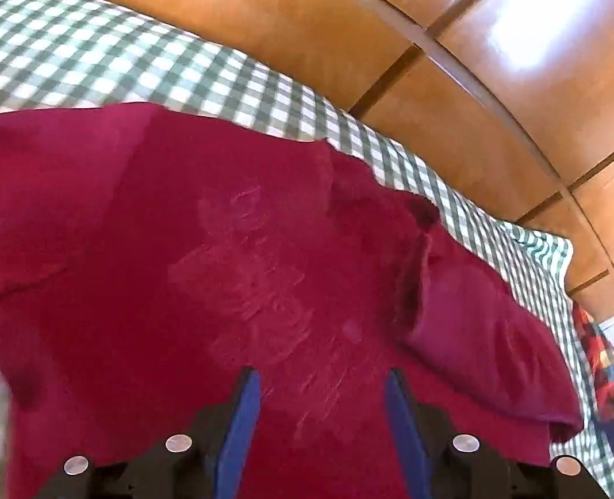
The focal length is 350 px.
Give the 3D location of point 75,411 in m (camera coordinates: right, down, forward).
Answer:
(-0.091, 0.059, 0.104)

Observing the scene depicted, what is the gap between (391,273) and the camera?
24.8 cm

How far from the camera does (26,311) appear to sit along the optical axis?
11.1 centimetres

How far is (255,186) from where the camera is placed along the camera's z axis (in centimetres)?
21.5

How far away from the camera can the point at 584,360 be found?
0.519 m

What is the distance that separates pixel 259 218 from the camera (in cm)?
20.4

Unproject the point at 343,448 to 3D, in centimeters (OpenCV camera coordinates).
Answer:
(1.7, 9.8, 15.5)

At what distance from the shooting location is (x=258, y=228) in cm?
20.0

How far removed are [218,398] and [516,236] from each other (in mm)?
641

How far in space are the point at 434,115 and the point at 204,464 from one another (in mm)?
492

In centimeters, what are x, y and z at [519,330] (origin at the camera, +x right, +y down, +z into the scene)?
(17.5, 6.3, 24.7)

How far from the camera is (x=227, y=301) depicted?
16.6 cm

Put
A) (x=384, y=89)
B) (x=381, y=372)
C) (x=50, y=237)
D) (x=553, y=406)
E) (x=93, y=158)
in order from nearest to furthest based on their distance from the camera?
(x=50, y=237), (x=93, y=158), (x=381, y=372), (x=553, y=406), (x=384, y=89)

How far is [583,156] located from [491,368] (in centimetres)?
48.7

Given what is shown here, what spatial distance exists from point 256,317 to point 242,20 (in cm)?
36.5

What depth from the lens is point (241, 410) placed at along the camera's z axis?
92mm

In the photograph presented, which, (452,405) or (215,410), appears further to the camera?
(452,405)

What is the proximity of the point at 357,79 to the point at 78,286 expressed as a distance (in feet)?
1.332

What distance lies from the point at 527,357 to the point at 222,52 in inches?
15.82

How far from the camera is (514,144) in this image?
471 mm

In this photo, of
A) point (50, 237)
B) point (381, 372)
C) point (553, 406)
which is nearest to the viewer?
point (50, 237)

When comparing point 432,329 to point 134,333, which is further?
point 432,329

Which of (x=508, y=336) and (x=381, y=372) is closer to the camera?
(x=381, y=372)
